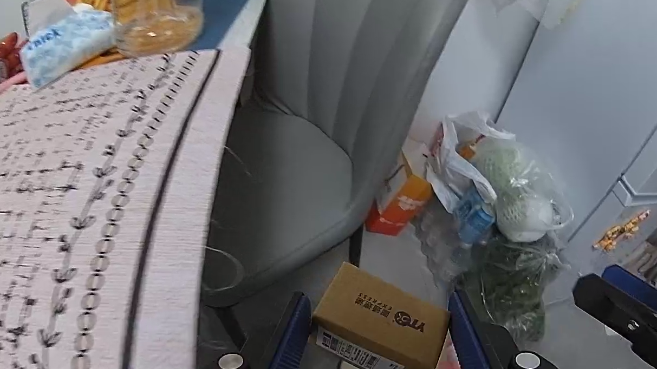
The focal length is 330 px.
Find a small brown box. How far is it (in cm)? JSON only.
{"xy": [370, 323], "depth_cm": 10.8}
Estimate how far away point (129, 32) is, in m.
0.264
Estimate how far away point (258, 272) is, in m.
0.480
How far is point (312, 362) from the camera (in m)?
0.819
